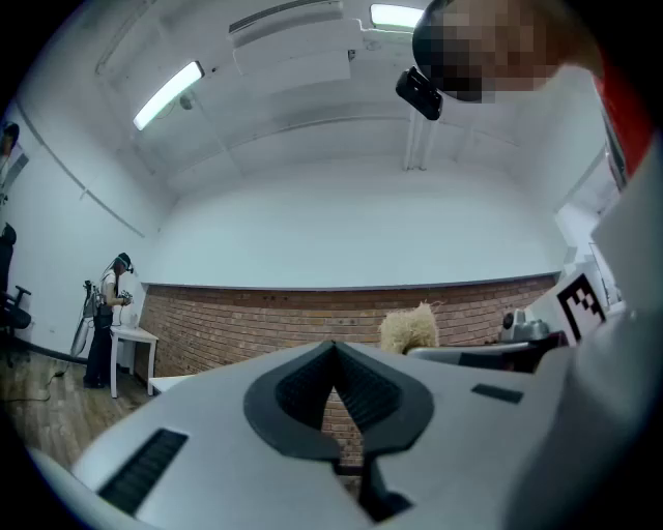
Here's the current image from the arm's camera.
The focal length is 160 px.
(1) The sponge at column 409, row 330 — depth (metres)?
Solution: Roughly 0.117 m.
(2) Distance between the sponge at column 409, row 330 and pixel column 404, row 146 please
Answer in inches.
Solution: Roughly 90.5 in.
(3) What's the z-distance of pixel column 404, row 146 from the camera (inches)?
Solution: Roughly 62.4 in.
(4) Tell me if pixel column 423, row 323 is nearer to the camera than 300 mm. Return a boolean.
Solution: True
